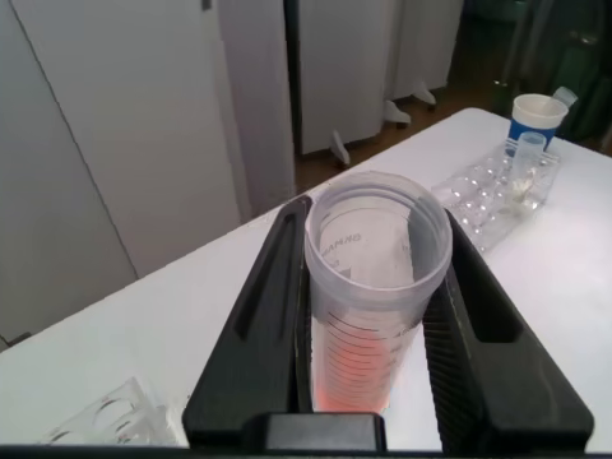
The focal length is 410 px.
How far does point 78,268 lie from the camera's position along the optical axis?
4.094 feet

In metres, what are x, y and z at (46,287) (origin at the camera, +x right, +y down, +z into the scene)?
(-0.753, 0.169, 1.219)

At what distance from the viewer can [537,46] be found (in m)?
1.597

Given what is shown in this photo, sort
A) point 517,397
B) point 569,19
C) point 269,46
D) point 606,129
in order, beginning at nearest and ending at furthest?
1. point 517,397
2. point 269,46
3. point 569,19
4. point 606,129

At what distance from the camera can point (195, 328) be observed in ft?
1.460

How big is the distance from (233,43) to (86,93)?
387 mm

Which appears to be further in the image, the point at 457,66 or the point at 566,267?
the point at 457,66

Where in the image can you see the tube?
(366, 293)

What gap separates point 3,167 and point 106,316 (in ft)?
2.535

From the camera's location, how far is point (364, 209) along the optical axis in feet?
0.346

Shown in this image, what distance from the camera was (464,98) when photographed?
2301mm

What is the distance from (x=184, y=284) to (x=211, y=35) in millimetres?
616

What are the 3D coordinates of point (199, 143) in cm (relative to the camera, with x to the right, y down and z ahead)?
(-26.4, -21.4, 103.5)

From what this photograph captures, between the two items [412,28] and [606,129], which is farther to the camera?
[412,28]

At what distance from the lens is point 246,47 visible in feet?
3.650

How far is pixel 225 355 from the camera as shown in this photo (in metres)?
0.075

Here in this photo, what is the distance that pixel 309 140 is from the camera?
1.836 m

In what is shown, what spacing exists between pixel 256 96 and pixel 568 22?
1279mm
